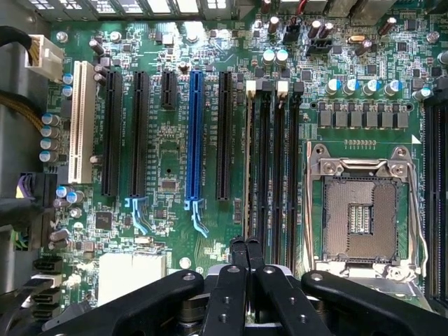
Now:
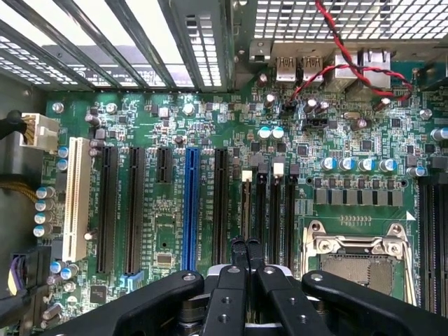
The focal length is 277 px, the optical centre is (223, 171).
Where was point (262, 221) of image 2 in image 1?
[266, 145]
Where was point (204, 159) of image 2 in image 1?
[208, 85]
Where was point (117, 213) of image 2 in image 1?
[122, 140]
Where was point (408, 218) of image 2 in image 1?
[413, 142]
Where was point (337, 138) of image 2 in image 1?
[341, 63]
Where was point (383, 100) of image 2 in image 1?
[389, 20]
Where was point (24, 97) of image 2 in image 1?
[28, 23]
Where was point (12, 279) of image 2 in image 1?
[19, 192]
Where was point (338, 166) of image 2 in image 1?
[342, 91]
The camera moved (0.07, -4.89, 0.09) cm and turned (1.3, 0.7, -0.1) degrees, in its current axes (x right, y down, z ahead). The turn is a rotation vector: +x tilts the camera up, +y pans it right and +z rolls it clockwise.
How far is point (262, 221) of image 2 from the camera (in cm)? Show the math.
In image 1: (266, 145)
Lens distortion: small
Without the rotation = (266, 145) rotated by (-1.3, -0.7, 0.1) degrees = (263, 151)
Disparity in y = 151 - 221 = -70 px
Pixels from centre = 151 - 171 = -20 px
Depth = (focal length · move down - pixels from centre · move ahead) / disparity = (277 · (-4.89) - (-20) · 0.09) / (-70) = (-1354.53 - (-1.8)) / (-70) = -1352.73 / (-70) = 19.3 cm
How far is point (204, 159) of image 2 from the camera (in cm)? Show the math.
In image 1: (208, 85)
Lens distortion: small
Without the rotation = (208, 85) rotated by (-1.3, -0.7, 0.1) degrees = (205, 92)
Disparity in y = 92 - 159 = -67 px
Pixels from centre = 92 - 171 = -79 px
Depth = (focal length · move down - pixels from centre · move ahead) / disparity = (277 · (-4.89) - (-79) · 0.09) / (-67) = (-1354.53 - (-7.11)) / (-67) = -1347.42 / (-67) = 20.1 cm
